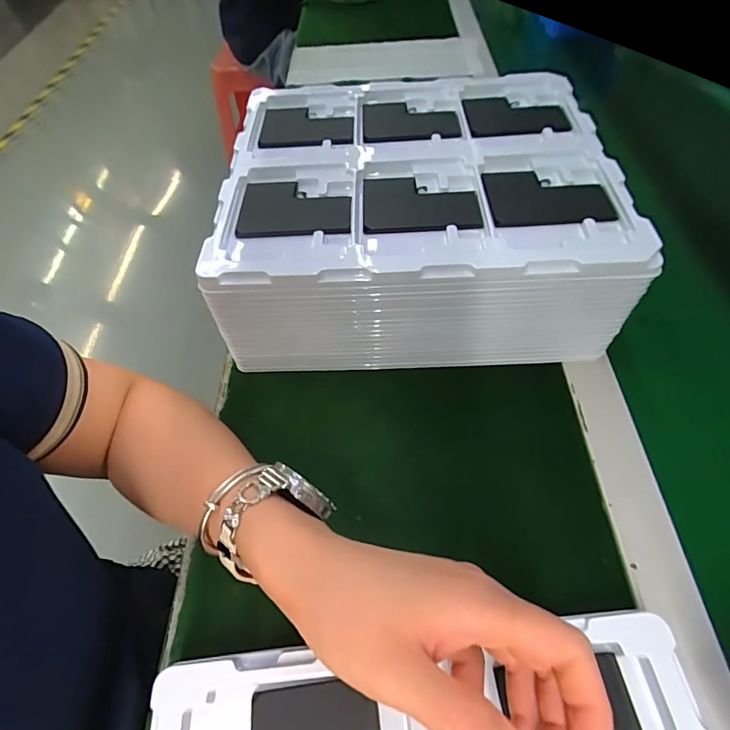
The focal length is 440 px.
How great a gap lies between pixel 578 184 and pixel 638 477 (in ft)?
0.763

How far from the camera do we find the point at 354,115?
446 mm

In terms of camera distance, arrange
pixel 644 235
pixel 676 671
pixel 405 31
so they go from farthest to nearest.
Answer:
pixel 405 31, pixel 644 235, pixel 676 671

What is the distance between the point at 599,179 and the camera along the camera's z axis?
0.354 meters

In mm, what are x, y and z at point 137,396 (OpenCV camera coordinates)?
(-169, 23, 326)

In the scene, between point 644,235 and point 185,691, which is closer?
point 185,691

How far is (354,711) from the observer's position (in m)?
0.232

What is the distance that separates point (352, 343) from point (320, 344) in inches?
1.05

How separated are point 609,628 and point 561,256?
224 mm

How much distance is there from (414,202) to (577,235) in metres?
0.123

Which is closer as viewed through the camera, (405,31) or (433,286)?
(433,286)

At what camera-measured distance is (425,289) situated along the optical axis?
12.20 inches

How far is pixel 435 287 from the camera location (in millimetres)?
308

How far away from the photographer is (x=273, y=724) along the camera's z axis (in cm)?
23.0

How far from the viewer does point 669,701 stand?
22.5cm

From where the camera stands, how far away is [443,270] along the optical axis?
0.982 ft

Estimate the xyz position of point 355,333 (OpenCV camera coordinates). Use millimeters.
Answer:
(-8, -26, 352)

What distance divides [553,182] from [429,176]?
0.099 m

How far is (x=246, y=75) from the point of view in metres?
1.450

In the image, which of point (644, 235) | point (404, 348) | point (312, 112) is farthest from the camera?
point (312, 112)

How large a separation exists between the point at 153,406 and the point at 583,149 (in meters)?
0.402

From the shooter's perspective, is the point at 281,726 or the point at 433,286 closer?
the point at 281,726

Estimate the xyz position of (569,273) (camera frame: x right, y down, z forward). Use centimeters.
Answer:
(13.9, -6.2, 29.9)
